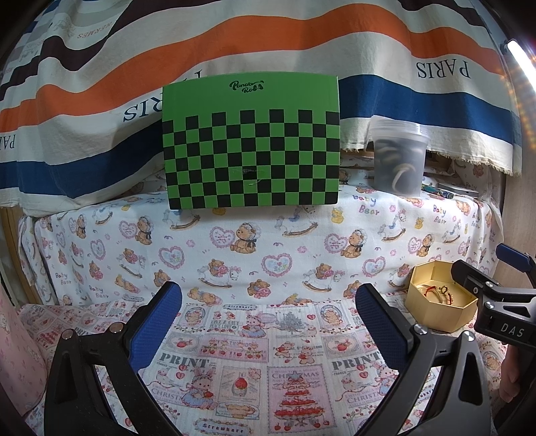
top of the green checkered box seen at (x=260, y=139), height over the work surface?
Approx. 10.2 in
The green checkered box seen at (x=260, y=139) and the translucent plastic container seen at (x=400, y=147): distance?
Approx. 7.3 in
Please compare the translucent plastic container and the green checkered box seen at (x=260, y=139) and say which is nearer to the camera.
The green checkered box
